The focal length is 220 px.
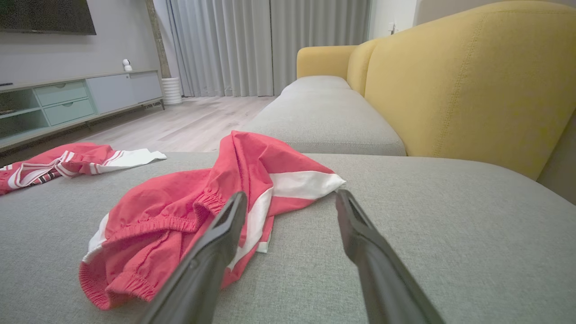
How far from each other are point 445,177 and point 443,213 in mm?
120

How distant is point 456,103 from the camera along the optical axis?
0.513 meters

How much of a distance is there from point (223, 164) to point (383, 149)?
1.775ft

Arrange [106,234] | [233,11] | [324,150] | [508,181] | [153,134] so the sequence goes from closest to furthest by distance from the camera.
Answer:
[106,234] → [508,181] → [324,150] → [153,134] → [233,11]

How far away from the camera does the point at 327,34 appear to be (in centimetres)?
327.6

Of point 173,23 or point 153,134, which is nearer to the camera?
point 153,134

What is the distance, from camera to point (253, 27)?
10.956 ft

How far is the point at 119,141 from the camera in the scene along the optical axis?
6.080ft

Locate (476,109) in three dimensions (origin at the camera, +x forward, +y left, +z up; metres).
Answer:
(0.500, -0.435, 0.165)

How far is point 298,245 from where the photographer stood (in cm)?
23.7

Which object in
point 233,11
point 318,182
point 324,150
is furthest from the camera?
point 233,11

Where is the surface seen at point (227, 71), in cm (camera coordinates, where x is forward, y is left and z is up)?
(369.3, 102.3, 182.1)

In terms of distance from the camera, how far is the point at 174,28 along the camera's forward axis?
3443 mm

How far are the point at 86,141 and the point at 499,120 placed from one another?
8.689 feet

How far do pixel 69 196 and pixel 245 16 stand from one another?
3.853 m

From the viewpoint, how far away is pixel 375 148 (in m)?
0.652

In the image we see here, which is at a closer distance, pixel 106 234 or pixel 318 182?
pixel 106 234

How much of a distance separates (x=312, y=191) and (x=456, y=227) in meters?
0.175

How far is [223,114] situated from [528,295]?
279.2cm

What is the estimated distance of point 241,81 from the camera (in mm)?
3726

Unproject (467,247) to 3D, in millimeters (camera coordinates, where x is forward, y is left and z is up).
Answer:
(231, -191, -72)

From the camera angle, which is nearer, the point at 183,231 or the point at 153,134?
the point at 183,231

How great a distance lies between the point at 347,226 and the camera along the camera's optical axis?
8.8 cm
